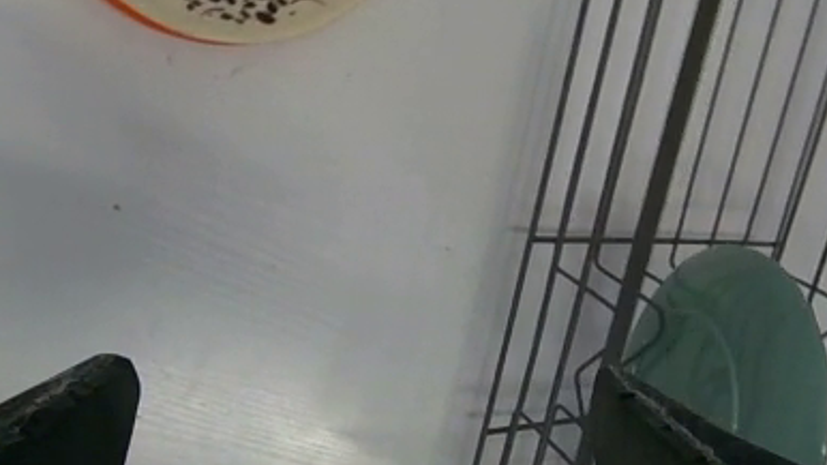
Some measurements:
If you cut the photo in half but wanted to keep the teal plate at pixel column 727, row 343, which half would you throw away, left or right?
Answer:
Left
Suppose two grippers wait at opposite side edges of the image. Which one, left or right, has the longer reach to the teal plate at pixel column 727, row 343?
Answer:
Left
